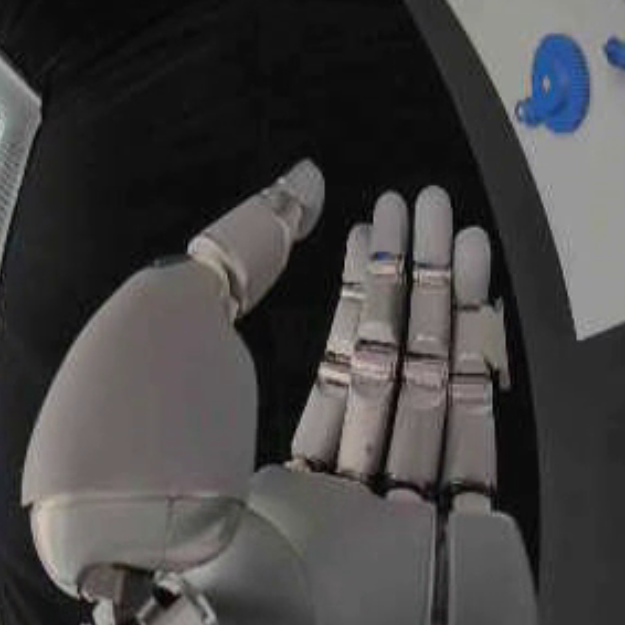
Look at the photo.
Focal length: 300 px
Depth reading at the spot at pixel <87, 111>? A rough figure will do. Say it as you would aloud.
Ninety-three centimetres.
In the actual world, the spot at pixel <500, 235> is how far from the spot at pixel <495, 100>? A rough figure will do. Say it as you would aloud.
Thirteen centimetres.
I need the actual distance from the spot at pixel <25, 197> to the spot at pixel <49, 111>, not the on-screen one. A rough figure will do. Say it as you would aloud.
Forty-six centimetres.
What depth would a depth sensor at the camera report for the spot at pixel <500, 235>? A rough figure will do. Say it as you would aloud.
Thirty-five centimetres.
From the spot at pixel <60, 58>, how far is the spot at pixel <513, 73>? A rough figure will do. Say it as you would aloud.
One hundred seventy-eight centimetres.
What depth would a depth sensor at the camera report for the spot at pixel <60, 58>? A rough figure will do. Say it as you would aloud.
Ninety-three centimetres.
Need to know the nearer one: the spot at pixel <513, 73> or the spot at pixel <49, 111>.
The spot at pixel <513, 73>.
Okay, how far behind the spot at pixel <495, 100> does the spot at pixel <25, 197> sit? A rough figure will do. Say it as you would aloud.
Sixty-nine centimetres.
